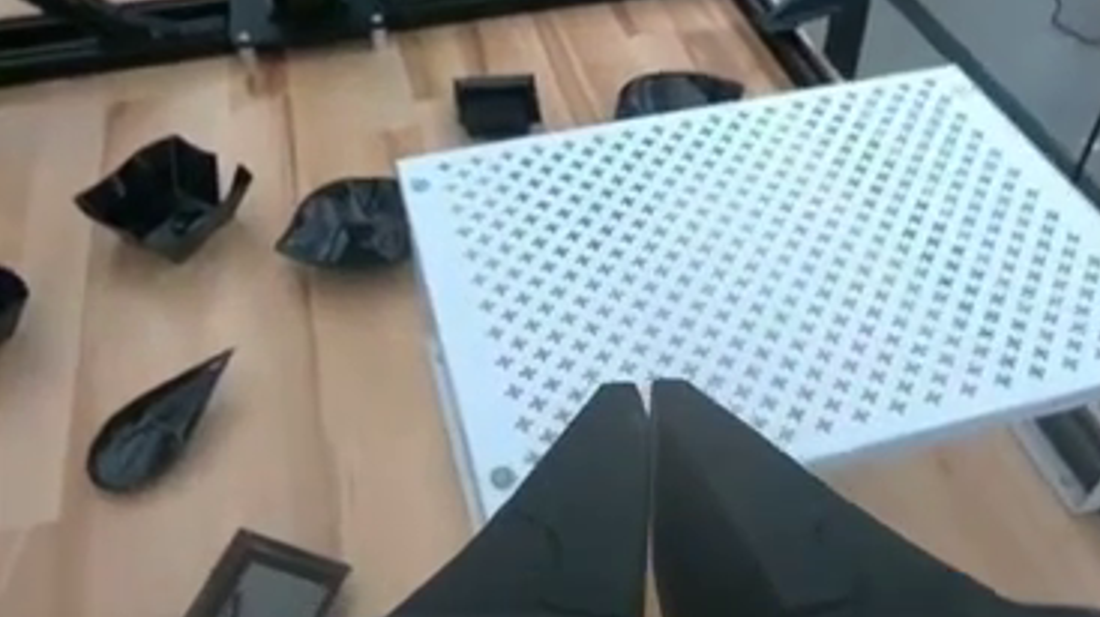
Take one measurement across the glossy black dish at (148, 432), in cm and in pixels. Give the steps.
True size ≈ 9.4 cm
Opposite edges: (96, 485), (230, 352)
Size in the image = √((230 - 96)² + (485 - 352)²) = 189 px
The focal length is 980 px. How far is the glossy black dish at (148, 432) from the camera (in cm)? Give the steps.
Depth = focal length · true size / size in the image = 980 · 9.4 / 189 = 48.7 cm
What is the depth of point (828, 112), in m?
0.51
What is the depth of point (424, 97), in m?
0.75
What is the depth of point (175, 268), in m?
0.62
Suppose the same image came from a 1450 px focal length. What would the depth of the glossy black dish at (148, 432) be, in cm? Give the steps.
Depth = focal length · true size / size in the image = 1450 · 9.4 / 189 = 72.1 cm
